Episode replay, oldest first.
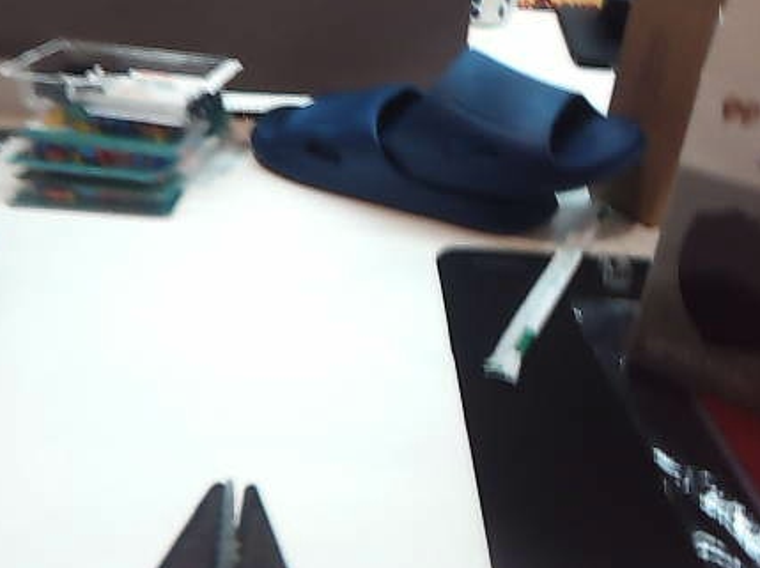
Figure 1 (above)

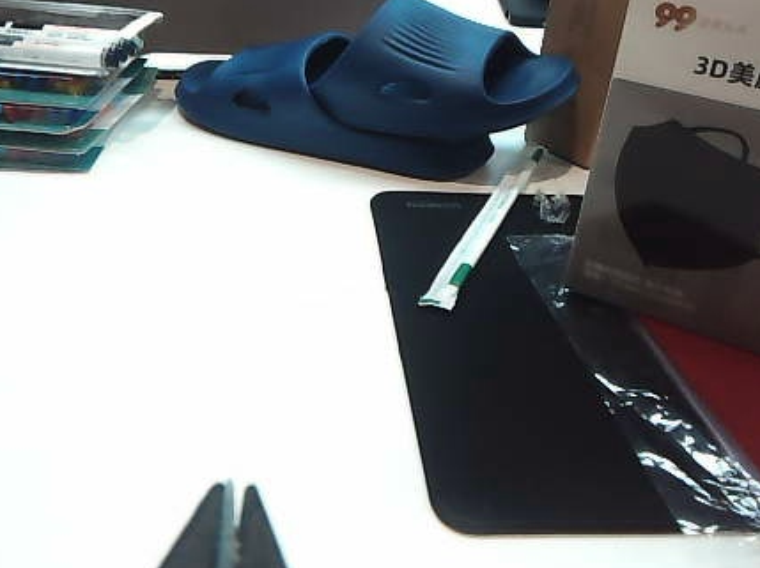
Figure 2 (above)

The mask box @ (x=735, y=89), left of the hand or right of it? right
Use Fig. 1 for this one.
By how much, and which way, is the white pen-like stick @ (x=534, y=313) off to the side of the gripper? right: 14.2 cm
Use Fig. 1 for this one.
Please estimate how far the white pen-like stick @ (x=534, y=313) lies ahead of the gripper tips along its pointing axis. 32.9 cm
